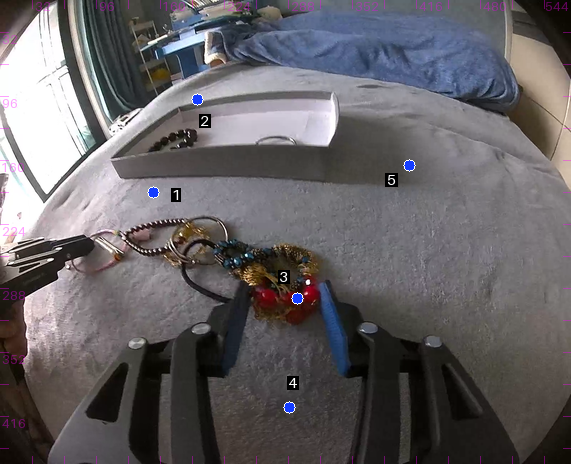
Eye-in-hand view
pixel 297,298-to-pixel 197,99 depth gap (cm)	35.0
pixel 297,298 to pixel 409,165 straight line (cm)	19.5
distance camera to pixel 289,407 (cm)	8.5
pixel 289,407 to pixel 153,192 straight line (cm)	24.0
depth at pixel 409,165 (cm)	20.5
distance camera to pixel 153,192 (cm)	21.5
